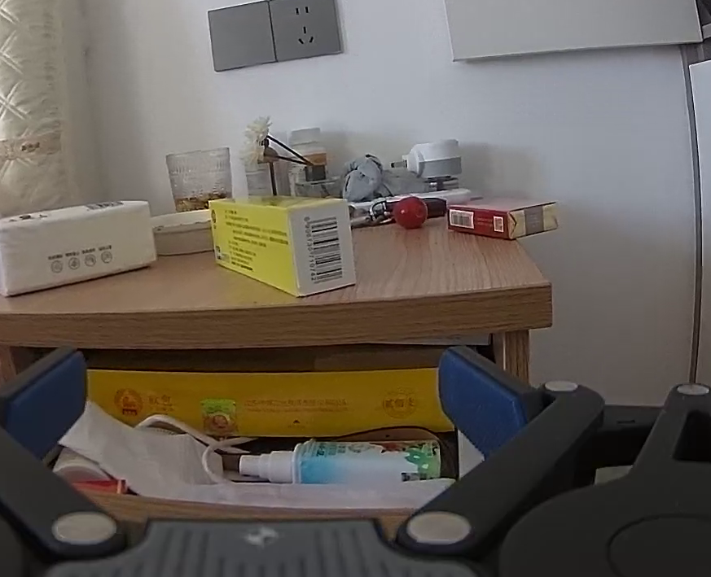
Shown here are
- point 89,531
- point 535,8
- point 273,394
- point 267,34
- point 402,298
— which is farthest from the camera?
point 267,34

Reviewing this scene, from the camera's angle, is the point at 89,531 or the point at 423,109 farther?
the point at 423,109

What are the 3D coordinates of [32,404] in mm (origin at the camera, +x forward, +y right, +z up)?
(93, -55, -22)

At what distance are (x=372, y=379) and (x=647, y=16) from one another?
0.60 m

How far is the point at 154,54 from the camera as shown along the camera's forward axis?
0.76m

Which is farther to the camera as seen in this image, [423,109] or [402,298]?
[423,109]

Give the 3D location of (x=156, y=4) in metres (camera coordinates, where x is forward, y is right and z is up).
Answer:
(0.738, -0.268, 0.391)

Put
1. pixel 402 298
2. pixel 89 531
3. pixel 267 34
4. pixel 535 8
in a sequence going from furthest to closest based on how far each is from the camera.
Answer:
1. pixel 267 34
2. pixel 535 8
3. pixel 402 298
4. pixel 89 531

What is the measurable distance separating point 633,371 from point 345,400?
570 mm

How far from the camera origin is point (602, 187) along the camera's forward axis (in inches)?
29.40

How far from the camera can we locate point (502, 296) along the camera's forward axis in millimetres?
323

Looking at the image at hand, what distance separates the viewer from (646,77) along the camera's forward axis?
702mm

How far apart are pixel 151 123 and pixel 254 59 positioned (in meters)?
0.17

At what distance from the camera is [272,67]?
29.50 inches

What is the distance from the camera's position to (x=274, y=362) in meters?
0.41

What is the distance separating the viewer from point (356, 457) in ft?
1.21

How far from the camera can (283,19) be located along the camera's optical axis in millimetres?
730

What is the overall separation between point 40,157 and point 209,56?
26.4 centimetres

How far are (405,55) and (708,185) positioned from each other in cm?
44.1

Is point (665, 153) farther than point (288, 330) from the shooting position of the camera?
Yes

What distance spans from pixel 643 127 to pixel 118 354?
68.3 centimetres

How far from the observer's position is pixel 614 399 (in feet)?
2.68

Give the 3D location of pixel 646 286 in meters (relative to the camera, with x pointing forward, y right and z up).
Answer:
(0.772, 0.404, -0.007)
